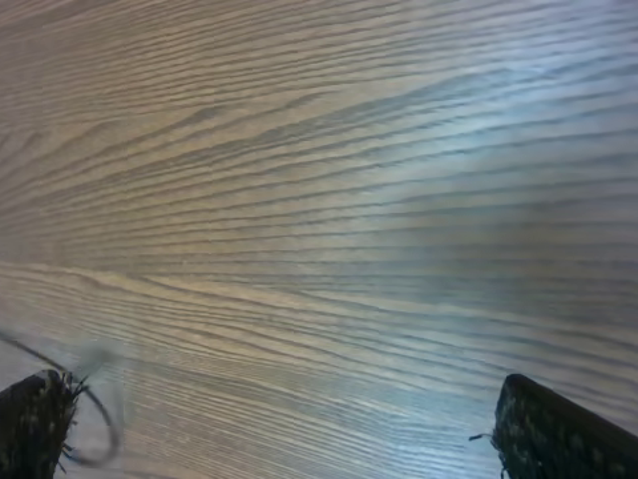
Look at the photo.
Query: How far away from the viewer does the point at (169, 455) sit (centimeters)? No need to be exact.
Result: 35
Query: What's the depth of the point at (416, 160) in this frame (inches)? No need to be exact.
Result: 9
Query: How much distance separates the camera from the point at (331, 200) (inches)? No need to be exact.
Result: 10
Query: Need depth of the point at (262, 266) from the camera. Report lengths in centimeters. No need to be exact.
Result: 29
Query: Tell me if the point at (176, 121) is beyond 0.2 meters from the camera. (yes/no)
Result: yes
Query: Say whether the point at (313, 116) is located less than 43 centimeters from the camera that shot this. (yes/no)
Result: yes
